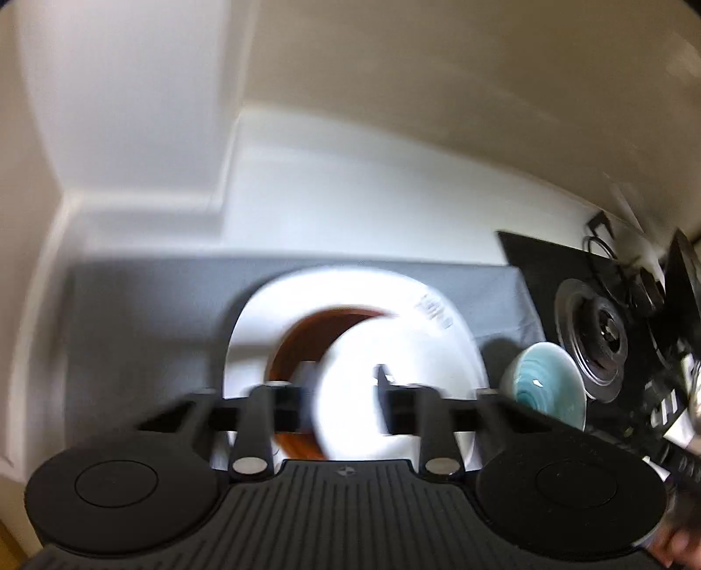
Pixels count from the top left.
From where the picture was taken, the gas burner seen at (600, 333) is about three hundred fifty-five millimetres away.
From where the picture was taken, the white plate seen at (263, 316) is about two hundred thirty-eight millimetres away.
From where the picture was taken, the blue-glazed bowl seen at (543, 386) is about three hundred four millimetres away.
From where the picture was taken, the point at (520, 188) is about four hundred sixty millimetres away.
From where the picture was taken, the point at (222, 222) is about two hundred eighty-eight millimetres away.
